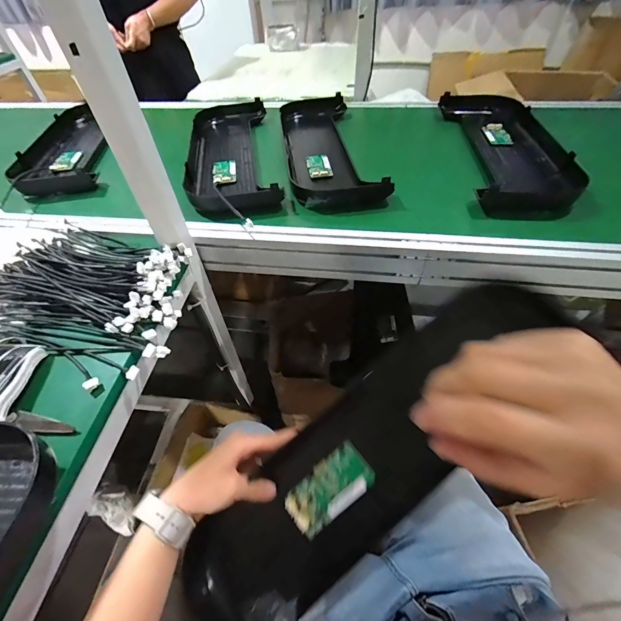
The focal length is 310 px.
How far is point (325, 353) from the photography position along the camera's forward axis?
3.843 feet

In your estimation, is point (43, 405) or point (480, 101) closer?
point (43, 405)

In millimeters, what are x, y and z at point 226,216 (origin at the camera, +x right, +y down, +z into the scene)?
(-153, -173, 576)

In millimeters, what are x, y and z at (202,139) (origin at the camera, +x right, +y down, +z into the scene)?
(-280, -444, 814)

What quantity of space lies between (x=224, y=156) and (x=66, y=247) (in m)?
0.399

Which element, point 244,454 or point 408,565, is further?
point 408,565

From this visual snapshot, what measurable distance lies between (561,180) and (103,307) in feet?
2.678

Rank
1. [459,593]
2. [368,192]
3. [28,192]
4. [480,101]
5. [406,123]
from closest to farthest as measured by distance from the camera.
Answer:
[459,593] → [368,192] → [28,192] → [480,101] → [406,123]

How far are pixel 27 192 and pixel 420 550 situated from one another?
945 mm

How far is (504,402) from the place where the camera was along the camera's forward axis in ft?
0.494

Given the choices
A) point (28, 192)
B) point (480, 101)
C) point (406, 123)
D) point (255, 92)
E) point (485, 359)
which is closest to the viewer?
point (485, 359)

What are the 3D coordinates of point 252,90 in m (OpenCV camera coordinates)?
(-0.201, -0.766, 1.095)

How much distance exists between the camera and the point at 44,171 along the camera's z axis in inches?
28.47

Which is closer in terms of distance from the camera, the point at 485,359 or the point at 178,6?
the point at 485,359

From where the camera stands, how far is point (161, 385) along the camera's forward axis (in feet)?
4.045

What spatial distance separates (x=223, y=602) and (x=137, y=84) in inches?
60.52

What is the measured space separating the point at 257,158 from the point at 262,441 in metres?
0.631

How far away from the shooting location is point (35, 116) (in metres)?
1.441

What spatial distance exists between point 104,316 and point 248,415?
65.6cm

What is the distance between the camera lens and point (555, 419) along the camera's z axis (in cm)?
14.1

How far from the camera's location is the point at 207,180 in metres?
0.667

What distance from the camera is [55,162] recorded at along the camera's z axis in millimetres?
753

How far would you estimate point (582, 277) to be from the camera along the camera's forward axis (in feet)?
1.636
